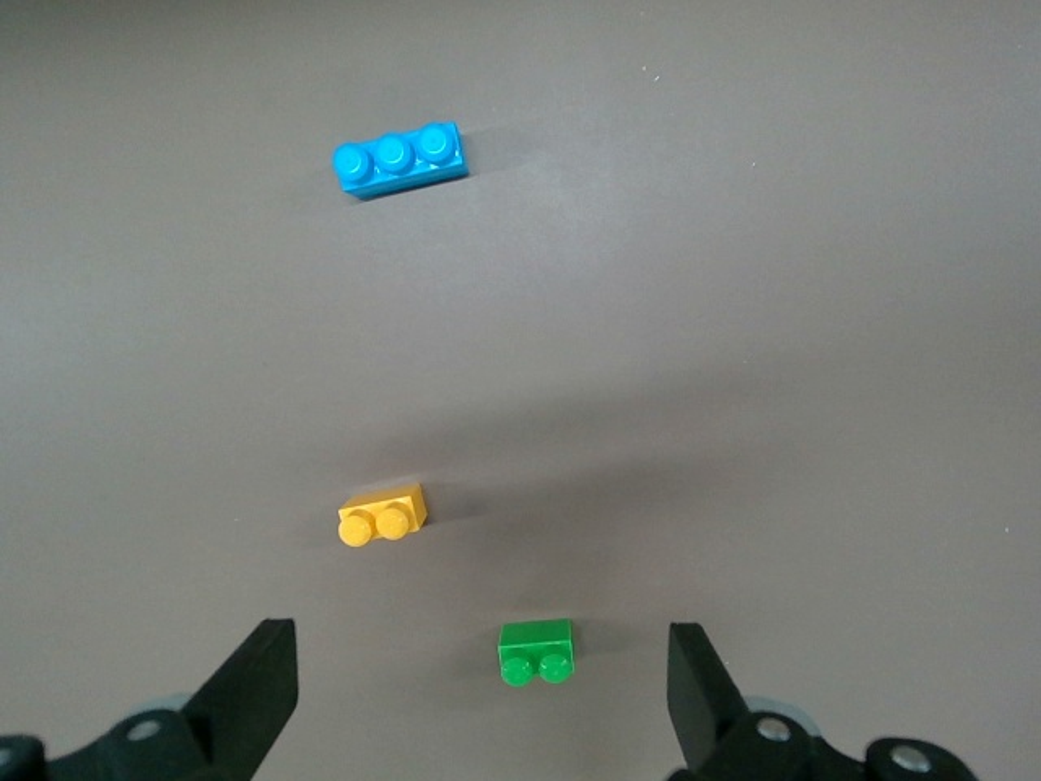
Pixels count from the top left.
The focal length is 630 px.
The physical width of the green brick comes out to 0.044 m.
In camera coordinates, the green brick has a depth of 0.535 m.
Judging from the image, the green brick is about 0.062 m long.
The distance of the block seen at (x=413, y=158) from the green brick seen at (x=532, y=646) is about 0.405 m.
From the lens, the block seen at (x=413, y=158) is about 0.464 m away.
